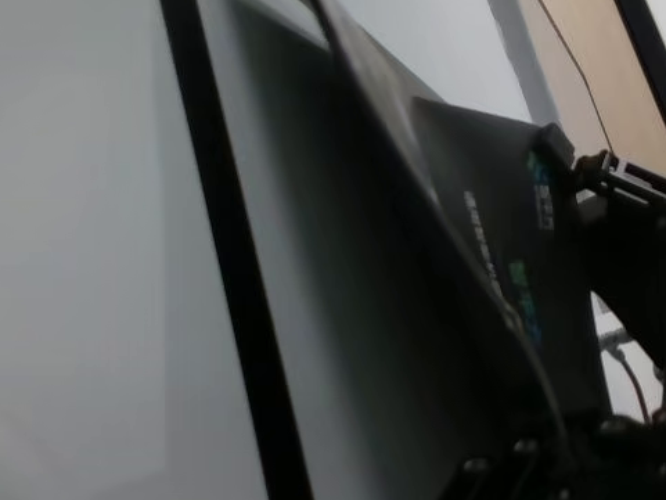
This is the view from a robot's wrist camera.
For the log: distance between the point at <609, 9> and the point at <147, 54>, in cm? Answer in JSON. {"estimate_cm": 159.2}
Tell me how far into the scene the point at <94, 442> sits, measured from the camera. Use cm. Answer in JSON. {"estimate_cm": 12.4}
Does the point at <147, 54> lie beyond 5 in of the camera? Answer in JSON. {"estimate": true}
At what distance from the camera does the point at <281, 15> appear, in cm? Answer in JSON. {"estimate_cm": 25.0}
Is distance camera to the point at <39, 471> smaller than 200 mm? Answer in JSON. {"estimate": true}
